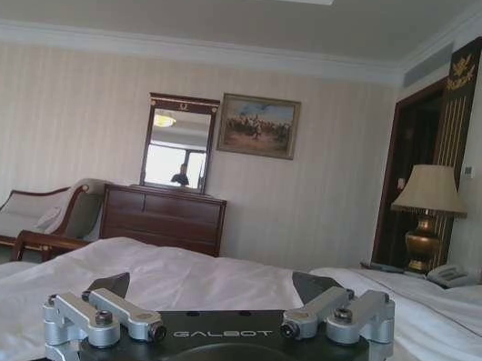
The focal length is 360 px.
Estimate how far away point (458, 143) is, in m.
2.47
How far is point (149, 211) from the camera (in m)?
3.33
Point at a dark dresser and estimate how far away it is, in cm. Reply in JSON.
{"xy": [147, 215], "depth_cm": 332.7}
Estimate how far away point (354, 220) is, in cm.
361.6
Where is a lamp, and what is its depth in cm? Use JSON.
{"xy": [430, 196], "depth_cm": 226.4}
